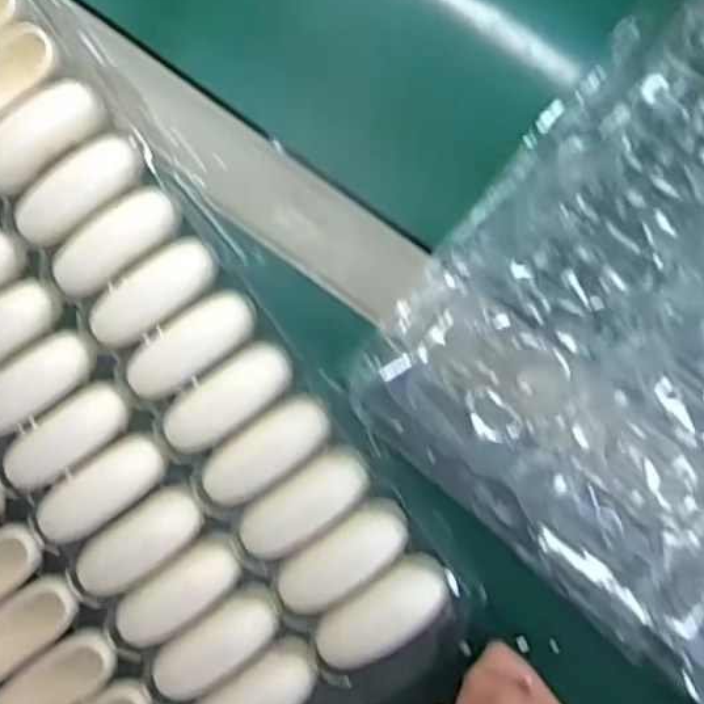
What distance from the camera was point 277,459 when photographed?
365 mm

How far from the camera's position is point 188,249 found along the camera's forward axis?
1.169 feet

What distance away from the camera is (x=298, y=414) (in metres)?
0.362

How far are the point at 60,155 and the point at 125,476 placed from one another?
0.158 m

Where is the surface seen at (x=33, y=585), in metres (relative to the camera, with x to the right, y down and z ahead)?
(-0.155, 0.114, 0.371)

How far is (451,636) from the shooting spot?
38.5cm

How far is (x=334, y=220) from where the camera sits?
1.241 feet

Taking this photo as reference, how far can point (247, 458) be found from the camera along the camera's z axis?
1.198 feet

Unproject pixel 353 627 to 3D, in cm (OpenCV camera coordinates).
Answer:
(0.0, 12.9, 37.2)

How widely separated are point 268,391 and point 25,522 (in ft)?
0.443

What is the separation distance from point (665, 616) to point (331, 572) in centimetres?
14.9

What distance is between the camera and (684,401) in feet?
1.174

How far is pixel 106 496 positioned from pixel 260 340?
4.15 inches

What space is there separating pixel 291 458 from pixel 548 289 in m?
0.144

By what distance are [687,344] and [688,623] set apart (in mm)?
123

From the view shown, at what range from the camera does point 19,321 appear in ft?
1.177

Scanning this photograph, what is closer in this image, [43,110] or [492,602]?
[43,110]

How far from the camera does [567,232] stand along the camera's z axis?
36.1 centimetres

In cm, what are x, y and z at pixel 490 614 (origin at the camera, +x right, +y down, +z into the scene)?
(6.7, 12.8, 39.0)
